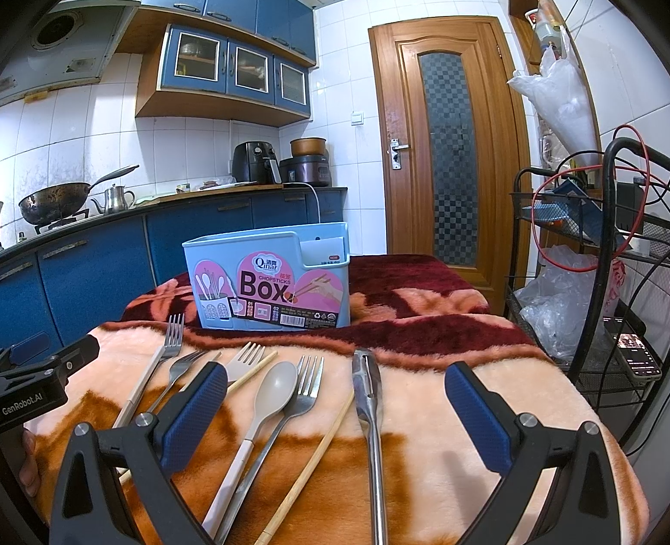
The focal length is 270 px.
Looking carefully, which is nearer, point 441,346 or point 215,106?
point 441,346

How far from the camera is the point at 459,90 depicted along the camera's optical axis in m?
1.083

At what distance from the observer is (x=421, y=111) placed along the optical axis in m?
1.203

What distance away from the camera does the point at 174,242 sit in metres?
0.751

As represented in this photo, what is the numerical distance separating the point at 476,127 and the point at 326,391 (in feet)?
4.881

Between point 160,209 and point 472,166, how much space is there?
1.422m

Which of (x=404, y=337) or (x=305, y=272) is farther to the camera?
(x=305, y=272)

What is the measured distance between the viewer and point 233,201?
0.944m

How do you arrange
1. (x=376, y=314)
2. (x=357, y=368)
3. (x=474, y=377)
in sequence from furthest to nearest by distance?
(x=376, y=314) → (x=357, y=368) → (x=474, y=377)

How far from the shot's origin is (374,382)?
18.0cm

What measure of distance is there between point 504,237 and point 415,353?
4.374 ft

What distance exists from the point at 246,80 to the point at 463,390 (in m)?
1.560

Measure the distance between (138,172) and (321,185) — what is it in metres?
1.050

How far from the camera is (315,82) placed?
1504 millimetres

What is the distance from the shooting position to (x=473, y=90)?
3.438 feet

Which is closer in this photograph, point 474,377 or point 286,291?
point 474,377

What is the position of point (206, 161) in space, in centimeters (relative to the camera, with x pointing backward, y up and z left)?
(-129.6, 64.4, 73.4)

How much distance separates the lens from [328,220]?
1.552 metres

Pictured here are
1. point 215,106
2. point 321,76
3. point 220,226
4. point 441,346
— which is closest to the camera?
point 441,346

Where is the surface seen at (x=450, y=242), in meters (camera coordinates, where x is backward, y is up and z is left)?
(-1.365, 0.172, -0.639)

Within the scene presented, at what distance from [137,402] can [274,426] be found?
0.421 feet

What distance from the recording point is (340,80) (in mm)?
1424

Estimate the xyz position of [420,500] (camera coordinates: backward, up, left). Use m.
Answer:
(-0.087, -0.109, -0.042)
